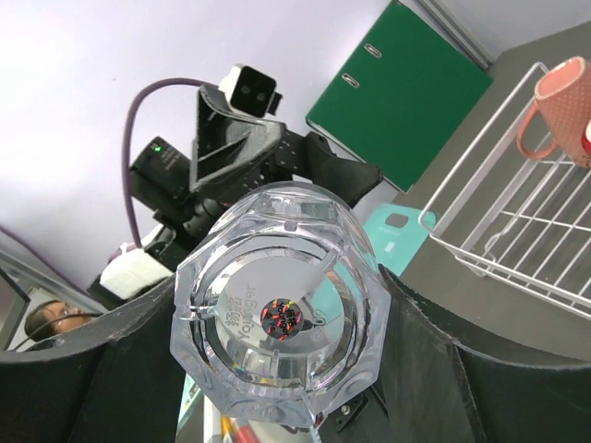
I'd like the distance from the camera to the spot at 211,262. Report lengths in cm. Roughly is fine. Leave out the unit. 11
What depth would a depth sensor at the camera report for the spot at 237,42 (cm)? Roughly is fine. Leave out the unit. 78
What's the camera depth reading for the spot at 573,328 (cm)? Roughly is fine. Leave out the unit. 37
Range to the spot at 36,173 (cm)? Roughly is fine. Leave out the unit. 75
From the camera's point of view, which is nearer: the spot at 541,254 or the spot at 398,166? spot at 541,254
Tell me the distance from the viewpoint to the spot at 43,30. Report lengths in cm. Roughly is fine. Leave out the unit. 71
